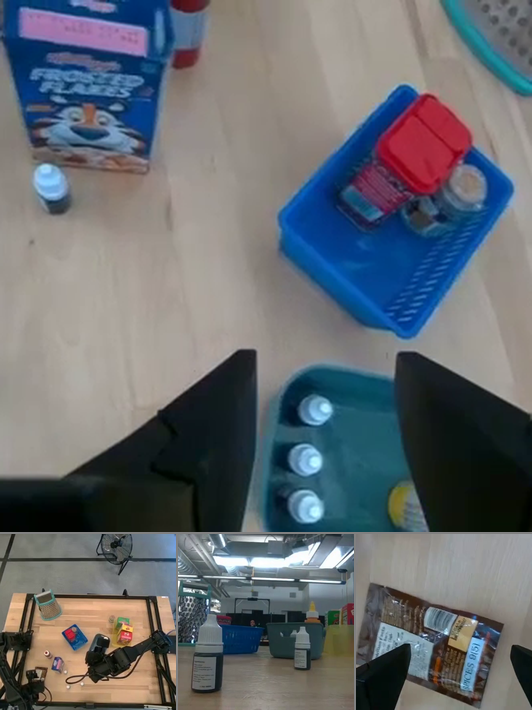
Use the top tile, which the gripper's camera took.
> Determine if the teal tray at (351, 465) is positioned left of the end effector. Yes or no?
No.
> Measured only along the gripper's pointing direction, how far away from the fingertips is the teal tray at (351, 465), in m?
0.188 metres.
